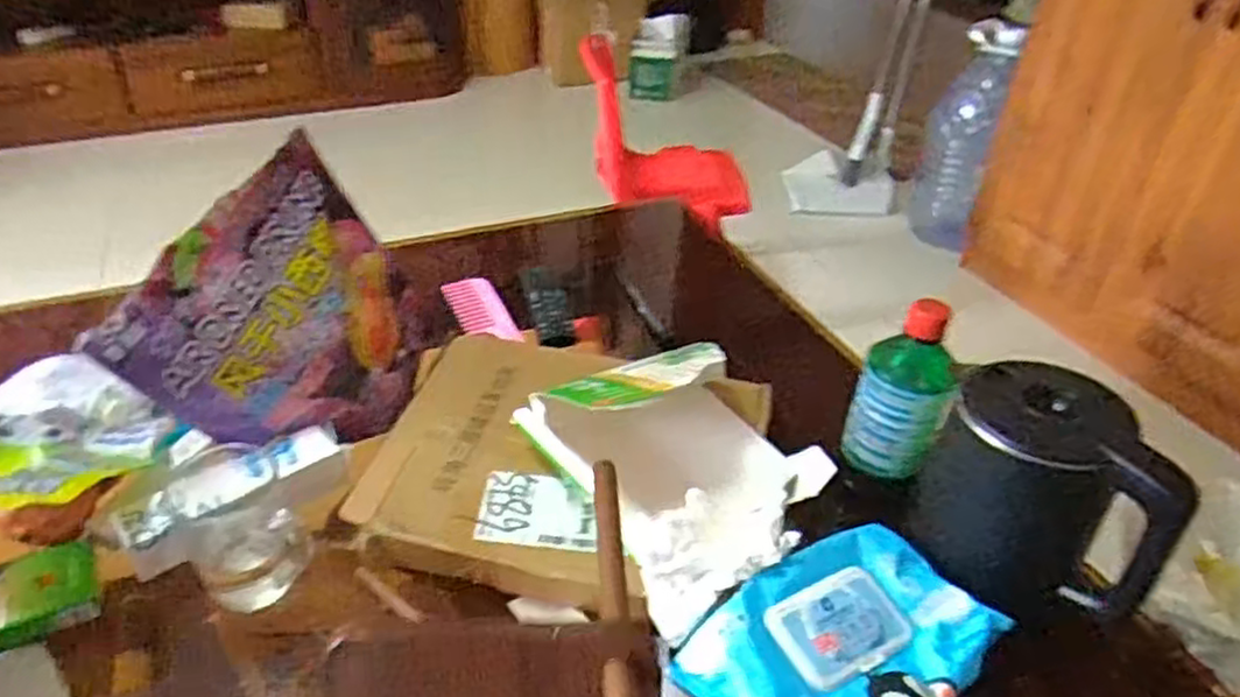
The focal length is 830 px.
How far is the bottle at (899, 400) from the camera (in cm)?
64.4
